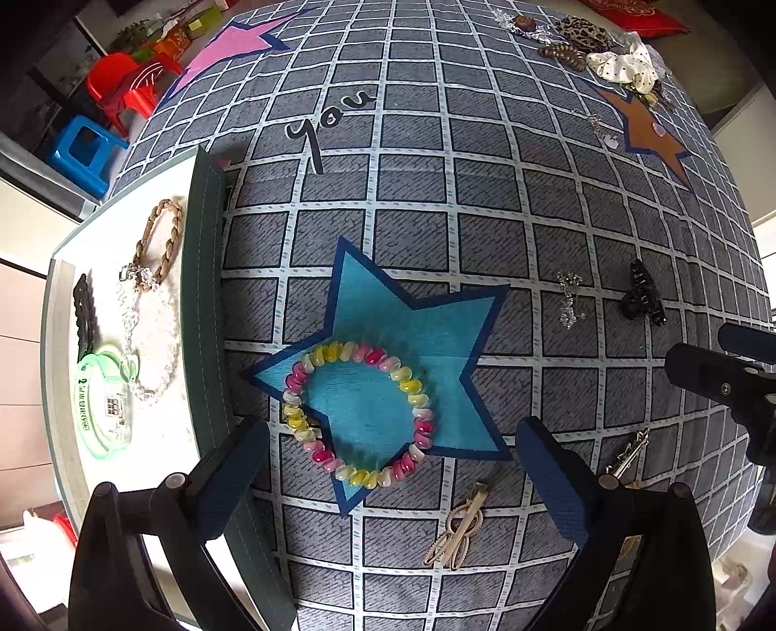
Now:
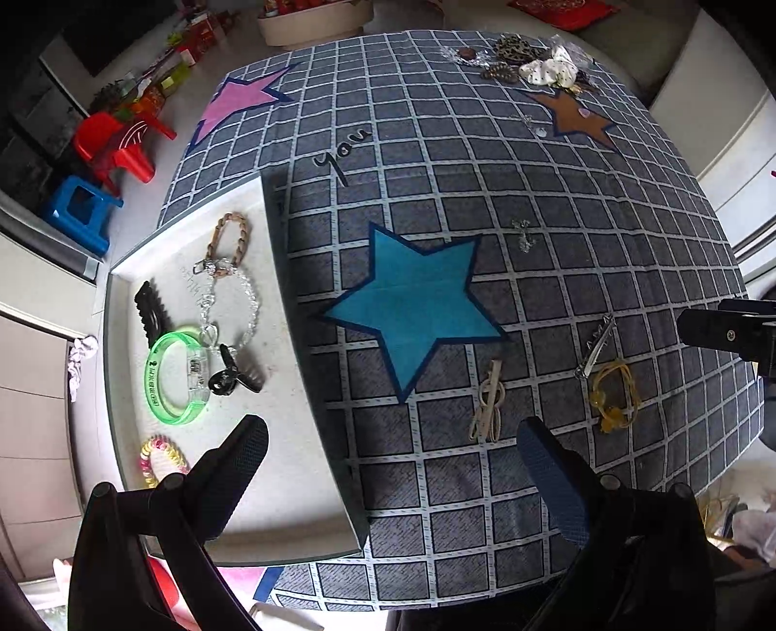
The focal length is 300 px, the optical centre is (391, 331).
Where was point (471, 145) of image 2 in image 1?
[516, 138]
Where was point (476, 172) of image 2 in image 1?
[519, 180]
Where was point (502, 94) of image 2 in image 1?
[565, 80]
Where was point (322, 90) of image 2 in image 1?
[328, 39]
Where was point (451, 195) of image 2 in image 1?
[474, 212]
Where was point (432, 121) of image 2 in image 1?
[465, 93]
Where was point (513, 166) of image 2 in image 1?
[571, 182]
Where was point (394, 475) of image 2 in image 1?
[326, 579]
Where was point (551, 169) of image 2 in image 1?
[619, 198]
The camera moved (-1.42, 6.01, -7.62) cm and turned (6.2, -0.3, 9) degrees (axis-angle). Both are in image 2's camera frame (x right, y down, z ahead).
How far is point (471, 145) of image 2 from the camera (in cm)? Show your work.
Same point in image 1: (516, 138)
Lens distortion: too large to triangulate
Estimated depth ≈ 24.3 cm
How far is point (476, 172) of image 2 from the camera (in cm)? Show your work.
Same point in image 1: (519, 180)
Lens distortion: too large to triangulate
Estimated depth ≈ 23.5 cm
